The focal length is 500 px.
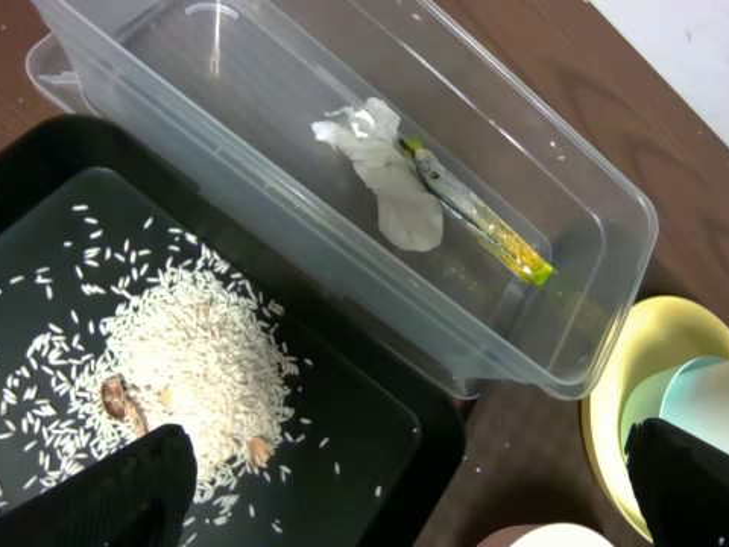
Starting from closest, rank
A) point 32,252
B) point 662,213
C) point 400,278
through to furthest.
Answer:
point 400,278, point 32,252, point 662,213

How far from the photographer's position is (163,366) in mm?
267

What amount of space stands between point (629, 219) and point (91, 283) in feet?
0.98

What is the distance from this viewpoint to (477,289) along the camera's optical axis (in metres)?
0.33

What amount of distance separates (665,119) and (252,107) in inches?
15.06

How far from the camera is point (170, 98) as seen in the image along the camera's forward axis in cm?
19.9

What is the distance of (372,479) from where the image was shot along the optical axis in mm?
289

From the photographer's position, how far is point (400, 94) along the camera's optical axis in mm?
347

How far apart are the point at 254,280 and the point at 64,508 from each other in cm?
22.9

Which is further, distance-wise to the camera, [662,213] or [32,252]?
[662,213]

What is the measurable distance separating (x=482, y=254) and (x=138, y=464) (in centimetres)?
27.6

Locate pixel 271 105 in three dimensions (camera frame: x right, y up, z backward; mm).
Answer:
(-59, 108, -323)

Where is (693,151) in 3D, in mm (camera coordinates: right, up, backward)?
(318, 119, -448)

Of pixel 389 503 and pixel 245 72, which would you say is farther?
pixel 245 72

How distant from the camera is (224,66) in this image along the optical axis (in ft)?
1.05

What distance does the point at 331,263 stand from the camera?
0.26 metres

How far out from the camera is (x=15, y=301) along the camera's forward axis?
0.26 m

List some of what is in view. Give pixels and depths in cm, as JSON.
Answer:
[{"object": "white tissue", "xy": [381, 175], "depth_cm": 29.8}, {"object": "green-and-orange wrapper", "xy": [480, 228], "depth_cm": 30.8}]
